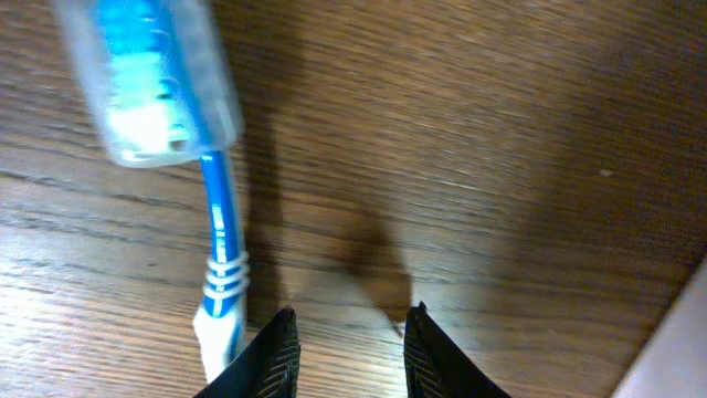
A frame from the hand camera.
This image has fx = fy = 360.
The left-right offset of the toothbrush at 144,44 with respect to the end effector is 34 mm to the left.
